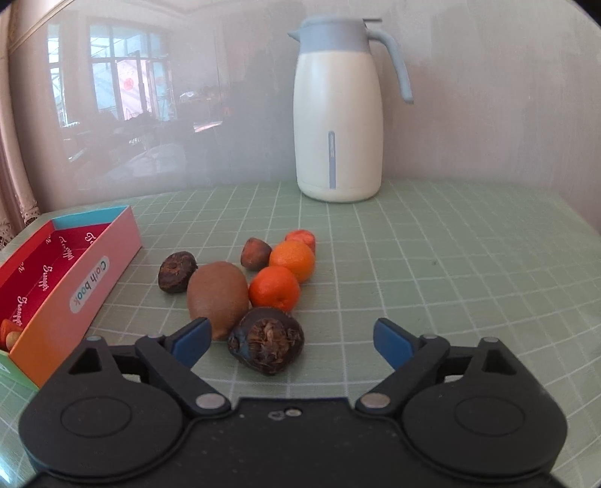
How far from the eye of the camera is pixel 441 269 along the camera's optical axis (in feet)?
0.82

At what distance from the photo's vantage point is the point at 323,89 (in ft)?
1.00

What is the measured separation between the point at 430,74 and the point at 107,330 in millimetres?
582

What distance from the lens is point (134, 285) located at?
262 millimetres

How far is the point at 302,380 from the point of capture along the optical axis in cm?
17.0

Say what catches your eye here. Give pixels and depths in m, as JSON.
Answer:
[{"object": "kiwi", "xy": [218, 297], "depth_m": 0.184}, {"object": "dark wrinkled fruit", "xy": [267, 340], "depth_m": 0.161}]

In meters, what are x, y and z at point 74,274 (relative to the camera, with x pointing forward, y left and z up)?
(0.193, 0.196, -0.017)

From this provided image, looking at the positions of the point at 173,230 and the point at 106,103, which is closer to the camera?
the point at 173,230

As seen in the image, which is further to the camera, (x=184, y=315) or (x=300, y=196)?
(x=300, y=196)

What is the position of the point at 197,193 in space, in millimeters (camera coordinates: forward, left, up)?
(450, 167, 105)

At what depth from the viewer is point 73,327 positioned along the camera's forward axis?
0.606ft

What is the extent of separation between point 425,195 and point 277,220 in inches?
9.08

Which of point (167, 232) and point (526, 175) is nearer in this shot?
point (167, 232)

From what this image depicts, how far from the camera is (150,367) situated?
0.07 meters

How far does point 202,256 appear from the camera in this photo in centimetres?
29.8

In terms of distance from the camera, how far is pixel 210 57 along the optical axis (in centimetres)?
38.4

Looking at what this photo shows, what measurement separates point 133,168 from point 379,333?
0.58 metres

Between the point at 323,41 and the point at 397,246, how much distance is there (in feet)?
0.89
